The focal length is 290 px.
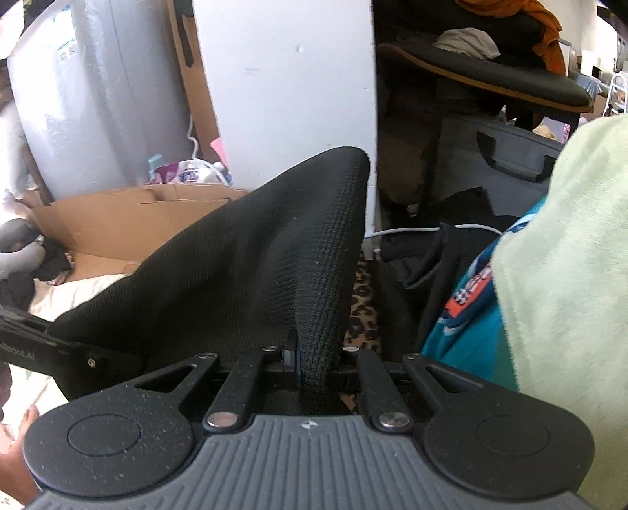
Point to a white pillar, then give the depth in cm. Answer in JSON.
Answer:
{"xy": [287, 86], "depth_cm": 35.8}

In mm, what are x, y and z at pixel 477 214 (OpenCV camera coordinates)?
(347, -108, 533)

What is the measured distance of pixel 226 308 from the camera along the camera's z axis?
0.18m

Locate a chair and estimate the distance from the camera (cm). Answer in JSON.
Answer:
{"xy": [491, 75], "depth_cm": 35.1}

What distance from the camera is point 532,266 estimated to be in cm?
13.9

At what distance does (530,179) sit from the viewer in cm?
45.9

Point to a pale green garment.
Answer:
(569, 275)

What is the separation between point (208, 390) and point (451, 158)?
62.6 cm

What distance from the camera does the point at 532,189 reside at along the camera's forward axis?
47.1 cm

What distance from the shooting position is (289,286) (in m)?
0.15

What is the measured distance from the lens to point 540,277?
13.0 cm

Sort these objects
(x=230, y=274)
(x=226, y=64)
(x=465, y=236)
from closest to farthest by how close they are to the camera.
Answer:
1. (x=230, y=274)
2. (x=465, y=236)
3. (x=226, y=64)

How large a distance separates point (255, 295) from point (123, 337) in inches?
3.74

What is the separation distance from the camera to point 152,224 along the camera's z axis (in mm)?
552

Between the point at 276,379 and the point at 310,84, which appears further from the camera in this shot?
the point at 310,84

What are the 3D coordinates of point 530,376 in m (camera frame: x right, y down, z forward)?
(0.114, 0.058, 0.112)

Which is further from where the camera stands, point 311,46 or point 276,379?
point 311,46

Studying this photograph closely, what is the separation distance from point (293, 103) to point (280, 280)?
32.5 centimetres

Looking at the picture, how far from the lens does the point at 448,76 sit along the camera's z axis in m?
0.36

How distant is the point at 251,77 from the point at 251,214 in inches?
11.76
